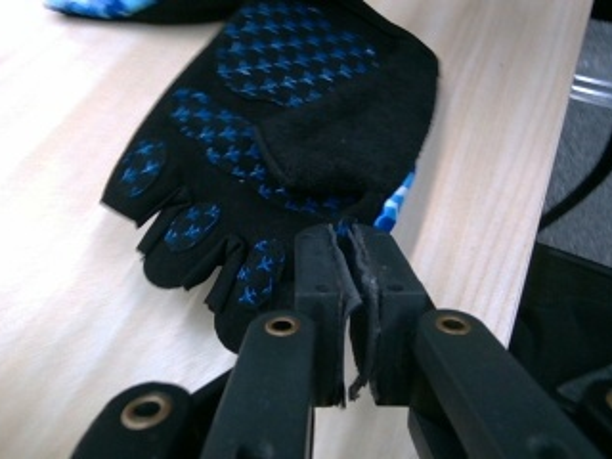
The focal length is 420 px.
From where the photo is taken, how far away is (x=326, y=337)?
0.237 ft

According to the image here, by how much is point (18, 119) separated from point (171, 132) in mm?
116

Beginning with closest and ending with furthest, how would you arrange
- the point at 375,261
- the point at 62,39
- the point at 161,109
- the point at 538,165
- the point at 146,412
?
the point at 146,412
the point at 375,261
the point at 161,109
the point at 538,165
the point at 62,39

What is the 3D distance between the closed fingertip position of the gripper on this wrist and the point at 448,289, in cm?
4.1

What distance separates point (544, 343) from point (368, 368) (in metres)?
0.19

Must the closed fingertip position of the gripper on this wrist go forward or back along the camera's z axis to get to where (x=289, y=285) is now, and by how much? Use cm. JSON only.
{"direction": "back", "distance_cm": 1.8}

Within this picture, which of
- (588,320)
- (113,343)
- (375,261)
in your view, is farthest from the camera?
(588,320)

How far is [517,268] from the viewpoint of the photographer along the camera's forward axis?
0.437ft

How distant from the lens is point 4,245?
14.7 centimetres

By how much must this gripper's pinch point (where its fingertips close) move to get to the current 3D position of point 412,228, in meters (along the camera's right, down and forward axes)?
(0.026, -0.008, 0.029)

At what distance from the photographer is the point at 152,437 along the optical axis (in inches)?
1.90

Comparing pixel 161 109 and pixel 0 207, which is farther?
pixel 0 207

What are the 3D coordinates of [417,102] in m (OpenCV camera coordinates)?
(0.036, -0.041, 0.134)

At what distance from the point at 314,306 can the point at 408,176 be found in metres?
0.06

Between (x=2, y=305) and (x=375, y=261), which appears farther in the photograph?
(x=2, y=305)

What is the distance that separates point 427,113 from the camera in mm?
133

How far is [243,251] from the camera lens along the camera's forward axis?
0.320 feet

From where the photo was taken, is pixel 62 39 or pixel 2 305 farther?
pixel 62 39

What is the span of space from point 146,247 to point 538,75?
17.0cm

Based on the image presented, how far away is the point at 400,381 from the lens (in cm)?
7.3

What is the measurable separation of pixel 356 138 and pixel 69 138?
126 mm

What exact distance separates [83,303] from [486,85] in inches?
6.90

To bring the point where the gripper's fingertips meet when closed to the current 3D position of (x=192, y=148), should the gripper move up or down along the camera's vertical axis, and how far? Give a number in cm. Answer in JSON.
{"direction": "up", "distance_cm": 2.9}

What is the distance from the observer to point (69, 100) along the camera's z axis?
18.2cm

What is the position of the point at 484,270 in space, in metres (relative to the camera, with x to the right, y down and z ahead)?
(0.058, 0.013, 0.134)

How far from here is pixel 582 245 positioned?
0.77 m

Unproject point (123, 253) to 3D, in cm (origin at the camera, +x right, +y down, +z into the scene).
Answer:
(-6.3, 0.8, 14.4)
